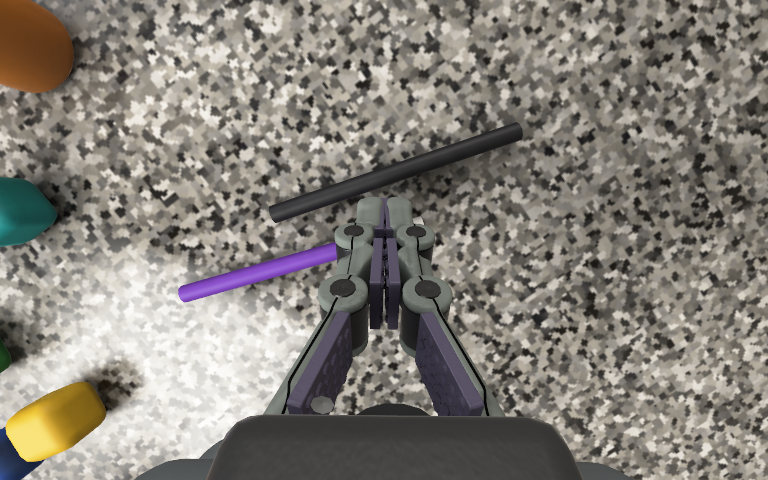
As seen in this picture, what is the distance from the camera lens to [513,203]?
17.9 cm

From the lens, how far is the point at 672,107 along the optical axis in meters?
0.17

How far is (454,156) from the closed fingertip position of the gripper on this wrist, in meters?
0.06

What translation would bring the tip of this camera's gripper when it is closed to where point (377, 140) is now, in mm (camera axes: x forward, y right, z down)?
(34, -4, -53)

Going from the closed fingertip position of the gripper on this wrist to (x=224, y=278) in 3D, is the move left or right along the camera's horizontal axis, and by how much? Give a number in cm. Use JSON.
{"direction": "left", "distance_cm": 8.8}

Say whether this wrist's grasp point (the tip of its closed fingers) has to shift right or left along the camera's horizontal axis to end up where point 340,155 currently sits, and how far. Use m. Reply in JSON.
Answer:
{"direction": "left", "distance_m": 0.024}

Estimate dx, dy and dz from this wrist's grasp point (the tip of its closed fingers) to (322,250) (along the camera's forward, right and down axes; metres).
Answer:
(0.032, -0.034, 0.007)

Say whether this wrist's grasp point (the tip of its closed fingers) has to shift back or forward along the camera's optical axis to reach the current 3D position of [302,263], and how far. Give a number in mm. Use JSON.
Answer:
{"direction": "forward", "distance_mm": 33}

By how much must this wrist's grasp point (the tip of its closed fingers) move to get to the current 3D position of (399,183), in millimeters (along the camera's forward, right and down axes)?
(37, 9, -30)

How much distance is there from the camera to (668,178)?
17.8 cm

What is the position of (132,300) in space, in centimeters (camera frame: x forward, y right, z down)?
(18.4, -14.6, 3.5)

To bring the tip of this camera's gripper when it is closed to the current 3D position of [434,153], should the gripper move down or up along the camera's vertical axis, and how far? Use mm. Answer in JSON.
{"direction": "up", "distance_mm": 44}

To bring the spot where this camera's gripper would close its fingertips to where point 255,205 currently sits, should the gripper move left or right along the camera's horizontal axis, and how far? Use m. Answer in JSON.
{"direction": "left", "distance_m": 0.073}

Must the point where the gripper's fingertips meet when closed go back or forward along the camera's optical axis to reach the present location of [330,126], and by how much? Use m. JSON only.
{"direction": "forward", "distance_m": 0.033}

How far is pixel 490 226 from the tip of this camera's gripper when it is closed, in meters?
0.07

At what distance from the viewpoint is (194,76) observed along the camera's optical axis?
0.556ft

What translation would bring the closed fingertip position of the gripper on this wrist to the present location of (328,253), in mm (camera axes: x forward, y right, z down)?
(32, -30, 9)

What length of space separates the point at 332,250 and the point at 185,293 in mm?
85
